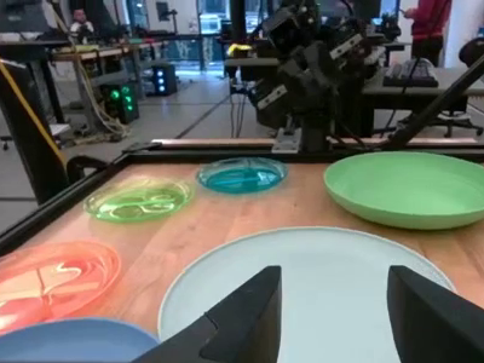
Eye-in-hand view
Starting from the current fingertip position, how should the arm move in the gripper frame to reach the large light blue plate near column 85, row 339?
Answer: Left by 17.9 cm, down by 13.5 cm, forward by 15.8 cm.
How far forward along the gripper's pointing direction does the red-orange plate near column 36, row 284 sit relative to the gripper's fingertips?
Answer: About 26.1 cm.
The red-orange plate near column 36, row 284 is to the right of the end effector, true? Reply YES or NO.
Answer: NO.
